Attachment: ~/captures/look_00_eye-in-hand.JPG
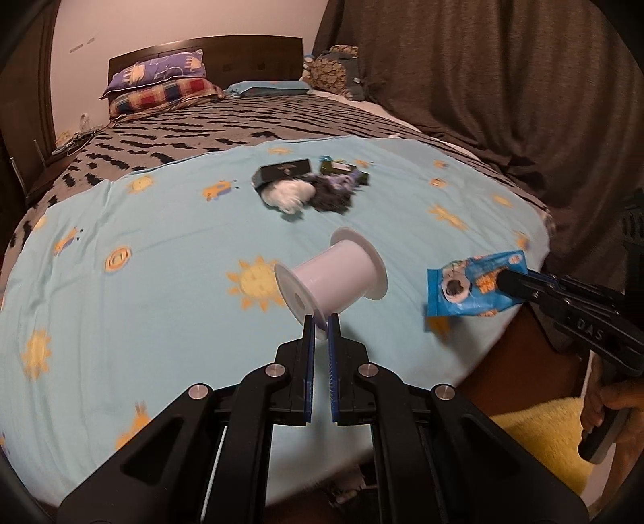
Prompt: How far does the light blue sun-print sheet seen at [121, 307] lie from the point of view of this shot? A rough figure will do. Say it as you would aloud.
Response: one hundred eighty-two millimetres

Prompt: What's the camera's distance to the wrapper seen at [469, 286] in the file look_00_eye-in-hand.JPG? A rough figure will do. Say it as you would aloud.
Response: one hundred seventy-four millimetres

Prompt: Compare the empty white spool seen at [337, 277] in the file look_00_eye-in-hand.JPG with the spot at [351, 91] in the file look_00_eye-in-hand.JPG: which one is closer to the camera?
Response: the empty white spool seen at [337, 277] in the file look_00_eye-in-hand.JPG

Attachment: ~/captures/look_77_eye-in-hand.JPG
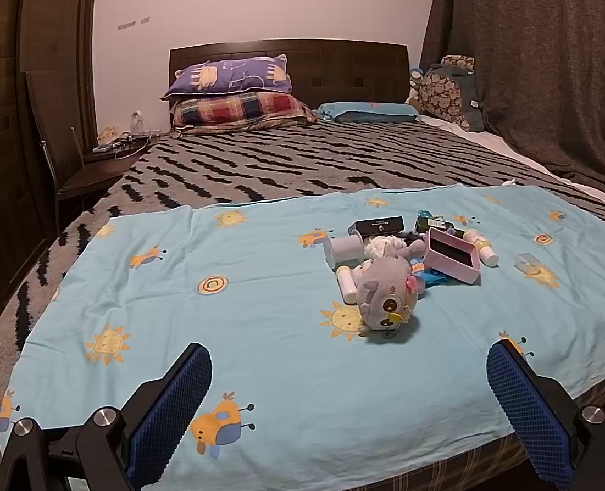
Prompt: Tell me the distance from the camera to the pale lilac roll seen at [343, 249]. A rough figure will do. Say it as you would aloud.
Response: four hundred fifty-nine millimetres

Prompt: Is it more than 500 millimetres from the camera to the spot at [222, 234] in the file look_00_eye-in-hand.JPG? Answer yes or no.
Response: no

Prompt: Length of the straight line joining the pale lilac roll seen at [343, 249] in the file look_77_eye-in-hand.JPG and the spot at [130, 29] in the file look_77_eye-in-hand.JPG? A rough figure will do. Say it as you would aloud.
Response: two thousand sixty-seven millimetres

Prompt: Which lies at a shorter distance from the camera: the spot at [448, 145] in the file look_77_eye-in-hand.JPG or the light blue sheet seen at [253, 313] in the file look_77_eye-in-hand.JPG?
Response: the light blue sheet seen at [253, 313] in the file look_77_eye-in-hand.JPG

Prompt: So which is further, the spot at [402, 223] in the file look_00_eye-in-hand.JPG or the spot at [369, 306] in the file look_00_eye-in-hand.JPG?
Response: the spot at [402, 223] in the file look_00_eye-in-hand.JPG

